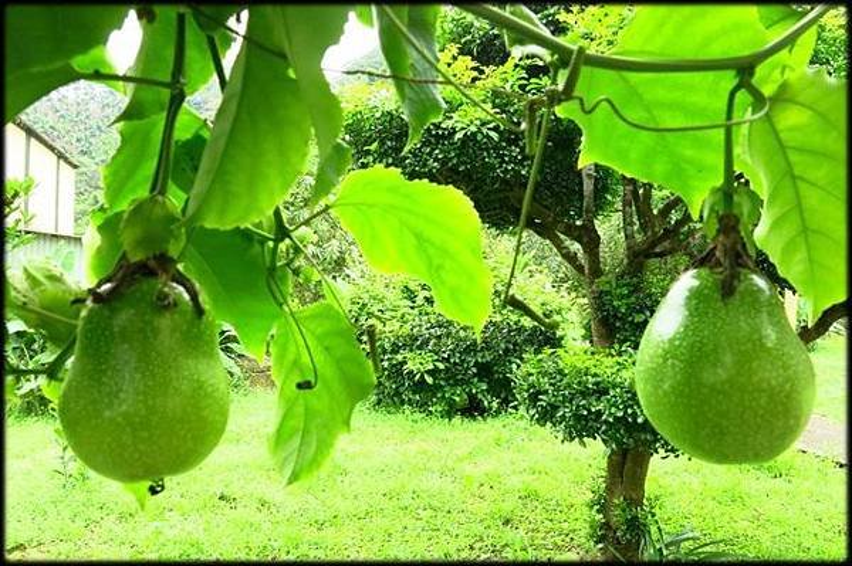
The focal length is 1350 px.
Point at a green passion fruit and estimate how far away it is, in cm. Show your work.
Location: (145, 385)
Edge pixels: (132, 481), (156, 278)
Size in pixels = √((156 - 132)² + (481 - 278)²) = 204 px
Actual size ≈ 7.8 cm
Depth = focal length × actual size / size in pixels = 1350 × 7.8 / 204 = 51.6 cm
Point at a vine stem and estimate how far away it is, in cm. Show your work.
Location: (528, 196)
Edge pixels: (504, 301), (548, 105)
Size in pixels = √((548 - 504)² + (301 - 105)²) = 201 px
Actual size ≈ 9.1 cm
Depth = focal length × actual size / size in pixels = 1350 × 9.1 / 201 = 61.1 cm
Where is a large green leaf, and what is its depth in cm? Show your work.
Location: (804, 185)
Edge pixels: (798, 74), (810, 318)
Size in pixels = √((810 - 798)² + (318 - 74)²) = 244 px
Actual size ≈ 11.2 cm
Depth = focal length × actual size / size in pixels = 1350 × 11.2 / 244 = 62.0 cm
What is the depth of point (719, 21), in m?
0.648
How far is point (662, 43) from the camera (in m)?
0.670
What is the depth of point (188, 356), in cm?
52.6
